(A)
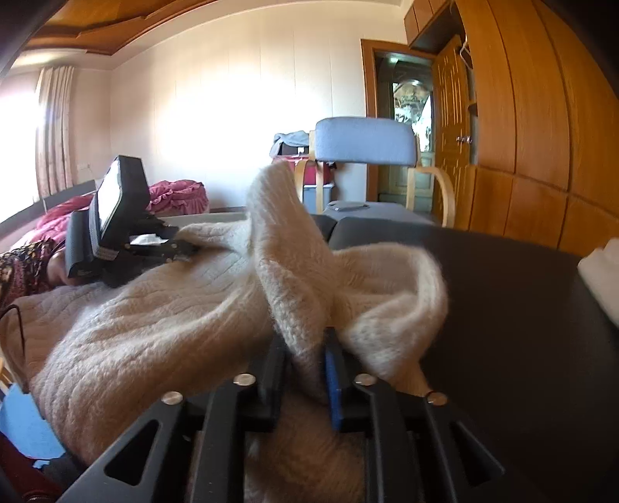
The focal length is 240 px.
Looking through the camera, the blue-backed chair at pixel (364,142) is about 0.9 m away.
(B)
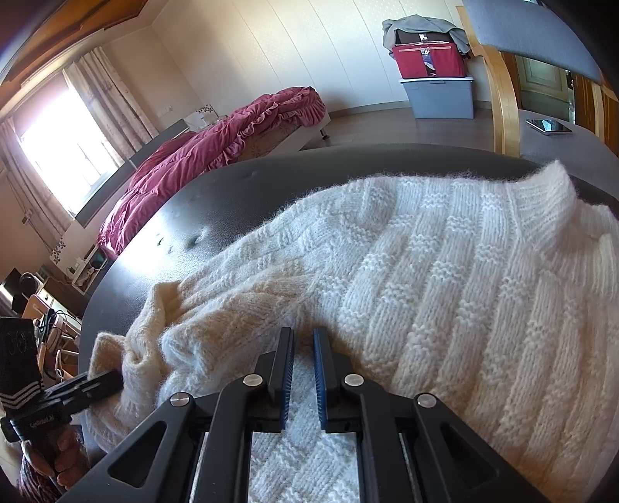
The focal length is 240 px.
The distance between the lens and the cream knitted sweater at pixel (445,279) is 0.1 m.
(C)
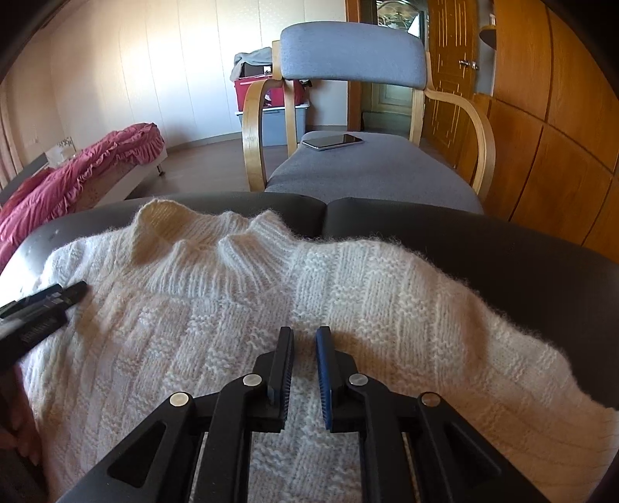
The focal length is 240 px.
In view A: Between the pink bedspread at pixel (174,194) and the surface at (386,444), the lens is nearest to the surface at (386,444).
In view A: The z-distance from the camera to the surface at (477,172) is 1.1 m.
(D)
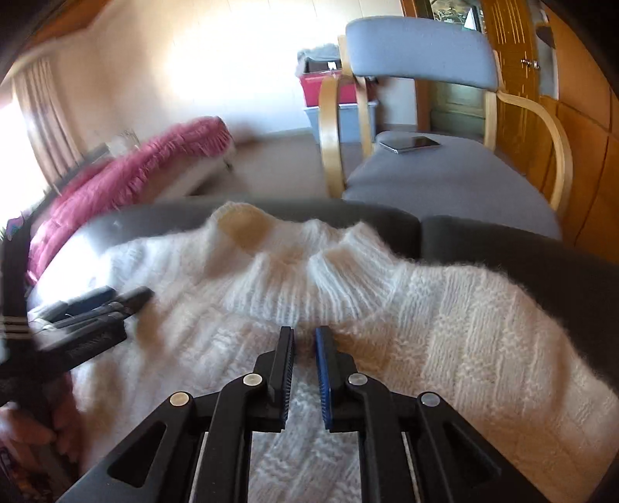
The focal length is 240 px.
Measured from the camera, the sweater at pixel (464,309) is 0.1 m away.
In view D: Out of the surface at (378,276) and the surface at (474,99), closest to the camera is the surface at (378,276).
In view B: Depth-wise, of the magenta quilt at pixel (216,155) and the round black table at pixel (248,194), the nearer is the round black table.
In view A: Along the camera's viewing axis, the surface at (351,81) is 1.9 m out.
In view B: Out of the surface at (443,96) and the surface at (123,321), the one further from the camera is the surface at (443,96).
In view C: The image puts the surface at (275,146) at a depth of 1.8 m.
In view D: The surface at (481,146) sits 0.5 m from the camera.
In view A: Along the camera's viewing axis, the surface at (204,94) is 2.1 m out.
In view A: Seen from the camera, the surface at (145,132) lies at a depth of 2.3 m.
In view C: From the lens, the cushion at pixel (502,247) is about 0.2 m away.
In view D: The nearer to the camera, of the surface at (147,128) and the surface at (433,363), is the surface at (433,363).
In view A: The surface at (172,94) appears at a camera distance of 2.0 m.
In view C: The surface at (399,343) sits 0.1 m from the camera.
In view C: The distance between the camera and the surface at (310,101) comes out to 1.8 m.
